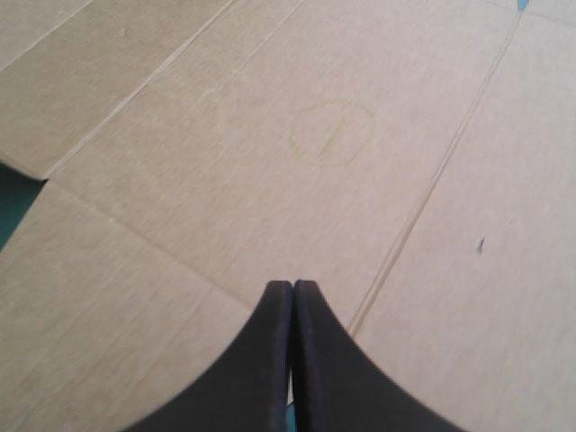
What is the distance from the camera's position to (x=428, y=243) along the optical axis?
9.35 inches

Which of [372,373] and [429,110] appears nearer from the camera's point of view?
[372,373]

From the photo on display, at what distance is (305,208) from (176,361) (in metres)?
0.103

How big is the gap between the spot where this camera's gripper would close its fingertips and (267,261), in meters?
0.113

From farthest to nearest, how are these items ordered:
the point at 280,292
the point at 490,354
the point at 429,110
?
the point at 429,110 > the point at 490,354 > the point at 280,292

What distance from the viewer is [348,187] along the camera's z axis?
0.845 feet

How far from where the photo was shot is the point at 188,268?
234 millimetres

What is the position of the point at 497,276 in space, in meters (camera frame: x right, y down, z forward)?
(0.106, 0.041, 0.227)

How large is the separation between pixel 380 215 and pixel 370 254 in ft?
0.080

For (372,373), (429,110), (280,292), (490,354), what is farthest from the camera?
(429,110)

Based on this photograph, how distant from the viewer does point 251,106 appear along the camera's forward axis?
293 mm

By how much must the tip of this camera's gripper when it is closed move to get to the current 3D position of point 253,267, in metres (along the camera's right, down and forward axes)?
(-0.019, 0.006, 0.111)

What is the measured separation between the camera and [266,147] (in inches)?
10.84

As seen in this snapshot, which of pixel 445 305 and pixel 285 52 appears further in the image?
pixel 285 52

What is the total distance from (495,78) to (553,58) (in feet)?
0.157

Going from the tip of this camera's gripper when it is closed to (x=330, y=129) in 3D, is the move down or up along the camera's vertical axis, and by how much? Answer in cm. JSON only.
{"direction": "up", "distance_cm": 7.4}

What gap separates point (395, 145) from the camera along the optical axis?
27.3cm

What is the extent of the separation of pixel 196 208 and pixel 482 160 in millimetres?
170

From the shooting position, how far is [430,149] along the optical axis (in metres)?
0.270

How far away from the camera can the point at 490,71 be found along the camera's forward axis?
30.3 centimetres

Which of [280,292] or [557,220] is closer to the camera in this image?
[280,292]

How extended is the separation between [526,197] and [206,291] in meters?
0.183

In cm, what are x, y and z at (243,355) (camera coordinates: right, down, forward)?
(-0.8, 2.9, 8.2)

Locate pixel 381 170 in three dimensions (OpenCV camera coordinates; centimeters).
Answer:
(5.6, -1.5, 26.3)

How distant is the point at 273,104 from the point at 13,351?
0.198 m

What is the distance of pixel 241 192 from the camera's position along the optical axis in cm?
25.8

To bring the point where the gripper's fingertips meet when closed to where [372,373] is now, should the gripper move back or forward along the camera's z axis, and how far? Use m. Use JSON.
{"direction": "back", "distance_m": 0.044}
